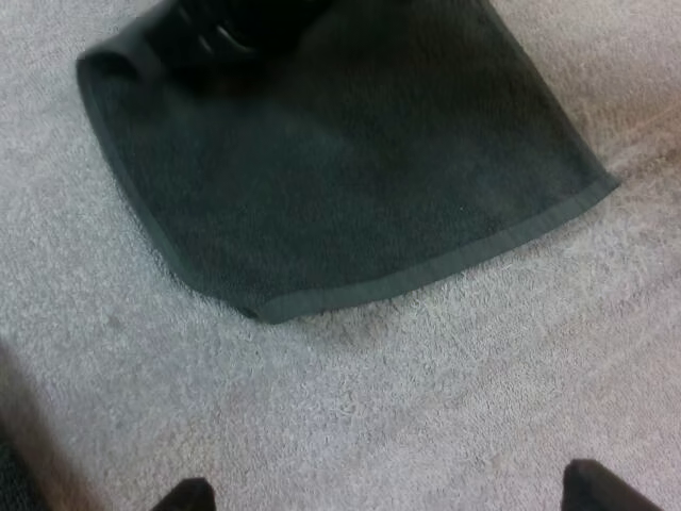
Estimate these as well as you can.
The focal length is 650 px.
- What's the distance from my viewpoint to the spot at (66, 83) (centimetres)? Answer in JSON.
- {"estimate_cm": 37.9}
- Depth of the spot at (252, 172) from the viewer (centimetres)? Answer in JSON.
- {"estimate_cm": 40.3}
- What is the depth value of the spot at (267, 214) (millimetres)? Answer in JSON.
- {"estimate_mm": 398}
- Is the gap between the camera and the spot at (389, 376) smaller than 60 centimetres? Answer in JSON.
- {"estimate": true}
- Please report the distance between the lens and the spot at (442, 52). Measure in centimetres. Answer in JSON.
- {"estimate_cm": 43.6}
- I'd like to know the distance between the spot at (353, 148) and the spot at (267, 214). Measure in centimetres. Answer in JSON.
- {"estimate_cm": 7.1}
